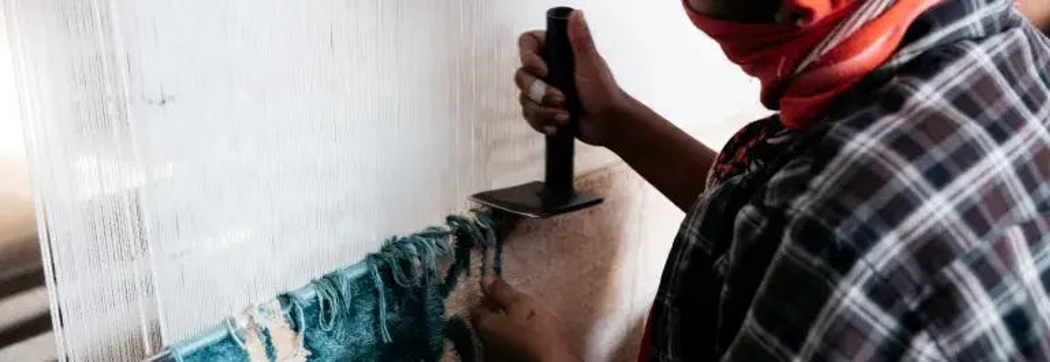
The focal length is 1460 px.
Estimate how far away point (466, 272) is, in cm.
139.3
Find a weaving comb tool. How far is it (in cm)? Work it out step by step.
Pixel: (558, 144)
Edges: (539, 217), (569, 7)
Size in the image = √((569 − 539)² + (217 − 7)²) = 212 px
True size ≈ 20.0 cm
Depth = focal length × true size ÷ size in the image = 1460 × 20.0 ÷ 212 = 137.7 cm
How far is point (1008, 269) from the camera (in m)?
1.088
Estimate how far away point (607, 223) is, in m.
1.568
